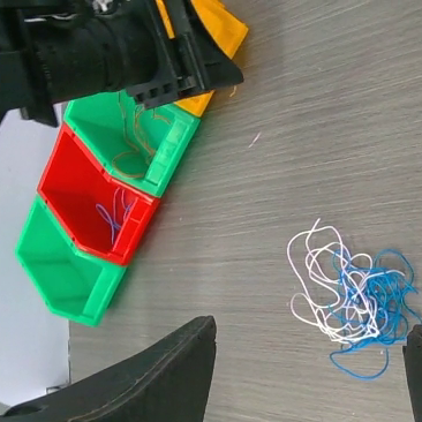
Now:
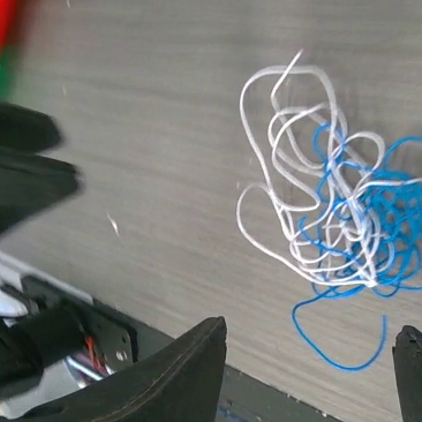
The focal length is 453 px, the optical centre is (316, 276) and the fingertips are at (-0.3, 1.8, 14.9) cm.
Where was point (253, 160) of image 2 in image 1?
[295, 285]
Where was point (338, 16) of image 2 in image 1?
[338, 199]
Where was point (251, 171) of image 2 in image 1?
[295, 291]
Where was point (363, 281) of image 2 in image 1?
[372, 335]
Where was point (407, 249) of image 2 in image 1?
[397, 316]
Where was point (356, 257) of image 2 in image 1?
[366, 323]
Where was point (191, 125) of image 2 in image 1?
[256, 272]
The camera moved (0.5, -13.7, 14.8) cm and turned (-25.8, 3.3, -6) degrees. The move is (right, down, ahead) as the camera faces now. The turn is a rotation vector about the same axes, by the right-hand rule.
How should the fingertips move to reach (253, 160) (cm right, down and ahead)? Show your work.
Same point in image 1: (295, 285)
Lens distortion: small
With the camera's turn undone = (295, 285) rotated by (25.8, -3.3, 6) degrees = (276, 64)
Parallax in y = 64 - 160 = -96 px
Pixels from centre = 64 - 276 = -212 px
Depth = (focal length * move down - pixels from centre * move ahead) / parallax = (453 * (-13.7) - (-212) * 14.8) / (-96) = (-6206.1 - (-3137.6)) / (-96) = -3068.5 / (-96) = 32.0 cm
Right of the camera = (x - centre x) * depth / focal length = (253 - 316) * 32.0 / 453 = -4.5 cm
Down from the camera = (y - centre y) * depth / focal length = (160 - 276) * 32.0 / 453 = -8.2 cm
From the fingertips = (right, down, depth) - fingertips = (-4.5, -8.2, 32.0) - (-0.3, 1.8, 14.9) = (-4.2, -10.0, 17.1) cm
If I closed now, would that point be between the fingertips? no
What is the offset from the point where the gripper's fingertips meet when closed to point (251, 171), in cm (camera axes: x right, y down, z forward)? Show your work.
Same point in image 1: (295, 291)
Lens distortion: small
With the camera's turn undone = (295, 291) rotated by (25.8, -3.3, 6) degrees = (275, 71)
Parallax in y = 71 - 171 = -100 px
Pixels from centre = 71 - 276 = -205 px
Depth = (focal length * move down - pixels from centre * move ahead) / parallax = (453 * (-13.7) - (-205) * 14.8) / (-100) = (-6206.1 - (-3034)) / (-100) = -3172.1 / (-100) = 31.7 cm
Right of the camera = (x - centre x) * depth / focal length = (251 - 316) * 31.7 / 453 = -4.5 cm
Down from the camera = (y - centre y) * depth / focal length = (171 - 276) * 31.7 / 453 = -7.3 cm
From the fingertips = (right, down, depth) - fingertips = (-4.5, -7.3, 31.7) - (-0.3, 1.8, 14.9) = (-4.2, -9.1, 16.8) cm
If I closed now, would that point be between the fingertips? no
